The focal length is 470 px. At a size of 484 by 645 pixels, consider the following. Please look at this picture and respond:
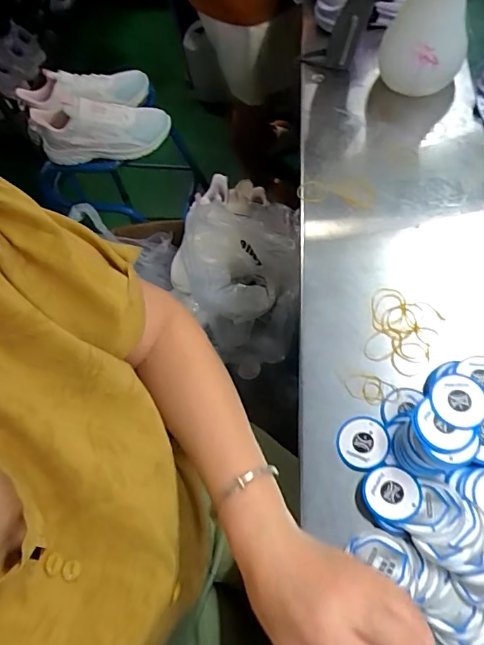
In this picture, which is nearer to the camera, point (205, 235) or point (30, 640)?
point (30, 640)

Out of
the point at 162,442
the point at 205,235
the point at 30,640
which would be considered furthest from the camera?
the point at 205,235

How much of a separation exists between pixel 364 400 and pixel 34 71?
1.675 m

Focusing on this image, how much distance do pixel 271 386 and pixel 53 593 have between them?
0.595 meters

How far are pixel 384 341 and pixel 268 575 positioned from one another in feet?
0.891

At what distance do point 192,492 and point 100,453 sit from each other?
19.9 cm

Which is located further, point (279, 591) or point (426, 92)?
point (426, 92)

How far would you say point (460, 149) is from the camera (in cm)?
60.0

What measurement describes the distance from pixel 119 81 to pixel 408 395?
910mm

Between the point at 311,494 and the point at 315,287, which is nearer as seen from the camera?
the point at 311,494

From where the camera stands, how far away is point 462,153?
0.594 metres

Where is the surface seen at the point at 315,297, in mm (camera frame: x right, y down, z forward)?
(84, -28, 530)

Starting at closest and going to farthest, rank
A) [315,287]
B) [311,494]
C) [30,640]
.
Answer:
[30,640] → [311,494] → [315,287]

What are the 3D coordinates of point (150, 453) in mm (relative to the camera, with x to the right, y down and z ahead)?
(-64, 92, 326)

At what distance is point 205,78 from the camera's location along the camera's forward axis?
5.343 feet

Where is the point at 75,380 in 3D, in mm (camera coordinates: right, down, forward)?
(-102, 35, 285)

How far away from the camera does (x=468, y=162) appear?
0.585m

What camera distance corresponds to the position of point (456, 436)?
1.269 feet

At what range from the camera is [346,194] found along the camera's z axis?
1.904ft

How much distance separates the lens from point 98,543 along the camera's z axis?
303 mm

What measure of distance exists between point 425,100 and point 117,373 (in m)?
0.582

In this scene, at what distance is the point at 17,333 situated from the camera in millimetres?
254

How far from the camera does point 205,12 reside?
93.3cm
